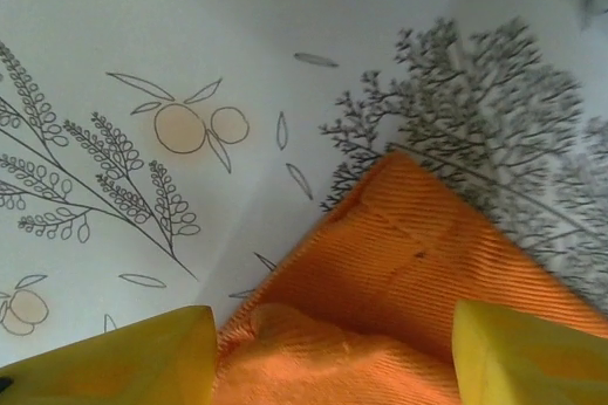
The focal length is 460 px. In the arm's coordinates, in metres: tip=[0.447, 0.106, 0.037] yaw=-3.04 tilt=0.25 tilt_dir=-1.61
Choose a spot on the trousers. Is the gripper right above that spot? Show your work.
Trousers: at (412, 252)
Spot straight below the gripper: (328, 290)
Gap right in the picture ≈ 0.019 m
Gap up in the picture ≈ 0.009 m
Picture right, in the arm's axes = (cos(yaw), sin(yaw)) = (cos(-3.04), sin(-3.04)) = (-0.995, -0.101)
Picture up, in the arm's axes = (-sin(yaw), cos(yaw)) = (0.101, -0.995)
Move = gap right × picture right + gap up × picture up = 0.019 × (-0.995, -0.101) + 0.009 × (0.101, -0.995) = (-0.018, -0.011) m
New position = tip + move = (0.447, 0.106) + (-0.018, -0.011) = (0.429, 0.095) m
Distance to move = √((-0.018)² + (-0.011)²) = 0.021 m
Lined up (within 0.02 m)? 0.021 ≥ 0.02, so no
